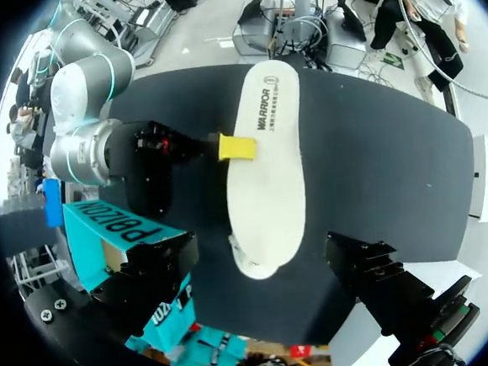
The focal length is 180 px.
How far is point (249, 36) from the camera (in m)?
0.806
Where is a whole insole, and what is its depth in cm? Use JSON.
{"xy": [267, 161], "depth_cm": 18.5}
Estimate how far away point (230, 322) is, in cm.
33.8
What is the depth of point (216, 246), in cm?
34.2
